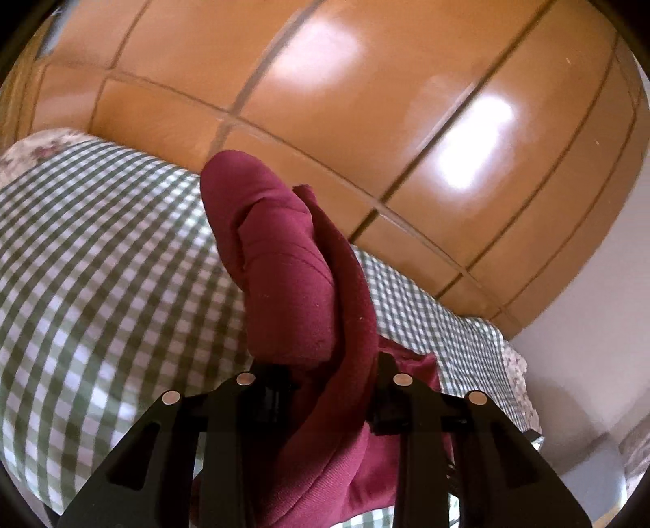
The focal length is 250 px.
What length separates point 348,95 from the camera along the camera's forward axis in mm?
426

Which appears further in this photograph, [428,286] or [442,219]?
[428,286]

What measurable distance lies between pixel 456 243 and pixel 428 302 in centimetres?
19.9

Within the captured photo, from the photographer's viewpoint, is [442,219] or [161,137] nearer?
[161,137]

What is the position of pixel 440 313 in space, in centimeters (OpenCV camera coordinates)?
(32.5, 10.9, 66.7)

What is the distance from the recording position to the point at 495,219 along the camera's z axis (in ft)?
2.032

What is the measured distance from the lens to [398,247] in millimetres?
672

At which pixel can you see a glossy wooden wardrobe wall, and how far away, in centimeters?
[366,102], 43.6 centimeters

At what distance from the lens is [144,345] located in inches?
8.09

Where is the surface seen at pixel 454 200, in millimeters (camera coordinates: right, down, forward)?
(335, -198, 584)

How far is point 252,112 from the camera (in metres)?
0.439

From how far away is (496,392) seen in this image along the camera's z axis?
0.596m

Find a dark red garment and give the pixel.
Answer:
(293, 280)

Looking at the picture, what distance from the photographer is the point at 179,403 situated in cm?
6.1

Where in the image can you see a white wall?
(589, 366)

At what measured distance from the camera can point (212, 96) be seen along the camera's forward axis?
1.318 ft

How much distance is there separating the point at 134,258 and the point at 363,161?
488 millimetres

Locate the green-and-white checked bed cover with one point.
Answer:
(101, 293)

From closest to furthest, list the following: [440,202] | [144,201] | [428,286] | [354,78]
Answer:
[144,201]
[354,78]
[440,202]
[428,286]

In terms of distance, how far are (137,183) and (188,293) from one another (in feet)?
0.839
